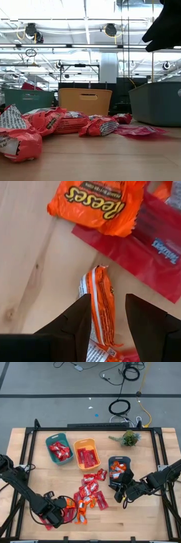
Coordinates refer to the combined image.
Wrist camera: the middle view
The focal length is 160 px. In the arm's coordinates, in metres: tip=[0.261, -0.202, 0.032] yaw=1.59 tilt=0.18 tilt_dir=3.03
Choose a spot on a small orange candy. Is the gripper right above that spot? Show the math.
Small orange candy: at (99, 289)
Where the gripper would land: (104, 291)
Offset right in the image ≈ -0.004 m
Offset up in the image ≈ 0.001 m
Image right, in the arm's axes = (cos(yaw), sin(yaw)) = (cos(1.59), sin(1.59)) = (-0.019, 1.000)
Image up, in the arm's axes = (-sin(yaw), cos(yaw)) = (-1.000, -0.019)
Move = offset right · image right + offset up · image up = -0.004 · (-0.019, 1.000) + 0.001 · (-1.000, -0.019) = (-0.001, -0.004) m
New position = tip + move = (0.261, -0.202) + (-0.001, -0.004) = (0.260, -0.206) m
Distance to move = √((-0.001)² + (-0.004)²) = 0.004 m
Lined up (within 0.02 m)? 0.004 < 0.02, so yes
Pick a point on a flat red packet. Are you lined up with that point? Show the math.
Flat red packet: at (162, 251)
Where the gripper would land: (104, 291)
Offset right in the image ≈ 0.049 m
Offset up in the image ≈ 0.032 m
Image right, in the arm's axes = (cos(yaw), sin(yaw)) = (cos(1.59), sin(1.59)) = (-0.019, 1.000)
Image up, in the arm's axes = (-sin(yaw), cos(yaw)) = (-1.000, -0.019)
Move = offset right · image right + offset up · image up = 0.049 · (-0.019, 1.000) + 0.032 · (-1.000, -0.019) = (-0.033, 0.048) m
New position = tip + move = (0.261, -0.202) + (-0.033, 0.048) = (0.228, -0.154) m
Distance to move = √((-0.033)² + 0.048²) = 0.058 m
Lined up (within 0.02 m)? 0.058 ≥ 0.02, so no
